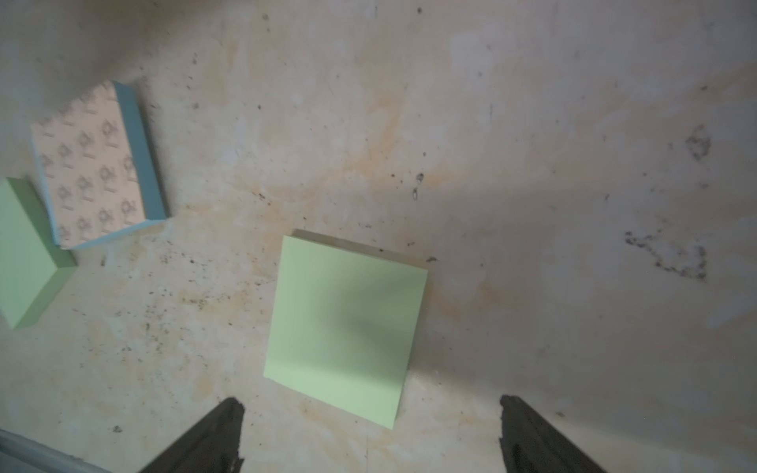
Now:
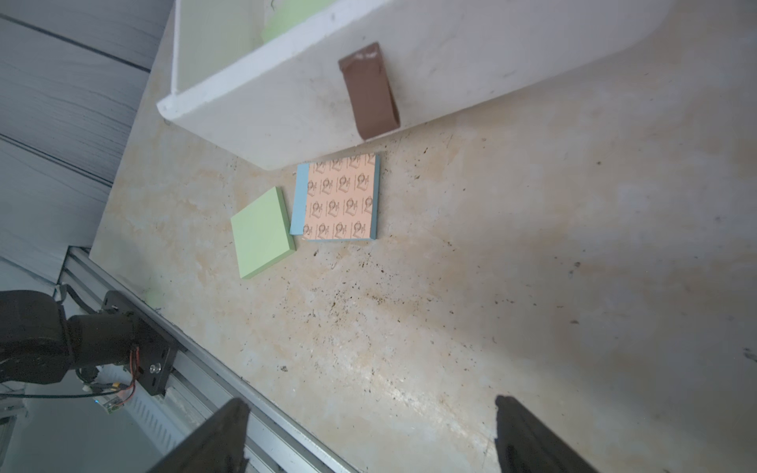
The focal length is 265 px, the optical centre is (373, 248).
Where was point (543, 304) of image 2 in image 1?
[391, 246]
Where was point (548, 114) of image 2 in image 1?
out of view
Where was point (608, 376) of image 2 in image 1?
[480, 317]
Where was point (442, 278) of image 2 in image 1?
[264, 248]
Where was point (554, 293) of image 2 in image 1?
[401, 226]
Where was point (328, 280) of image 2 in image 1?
[130, 295]
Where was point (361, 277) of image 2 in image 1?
[168, 278]
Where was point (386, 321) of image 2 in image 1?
[215, 329]
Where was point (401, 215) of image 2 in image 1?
[190, 172]
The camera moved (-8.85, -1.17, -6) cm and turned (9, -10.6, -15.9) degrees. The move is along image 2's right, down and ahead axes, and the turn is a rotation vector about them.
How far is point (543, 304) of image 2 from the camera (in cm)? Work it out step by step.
Match in image 1: (391, 246)
Lens distortion: small
Corrected for the turn = (391, 246) rotated by (-9, 10.6, 15.9) degrees = (435, 300)
Parallax in x = 435 − 543 = -108 px
Pixels from centre = 435 − 373 = 62 px
Depth = (focal length × move right − pixels from centre × move ahead) / parallax = (265 × (-8.85) − 62 × (-6)) / (-108) = (-2345.25 − (-372)) / (-108) = -1973.25 / (-108) = 18.3 cm
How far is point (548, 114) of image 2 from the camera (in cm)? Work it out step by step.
Match in image 1: out of view, so can't triangulate
Depth ≈ 19.8 cm
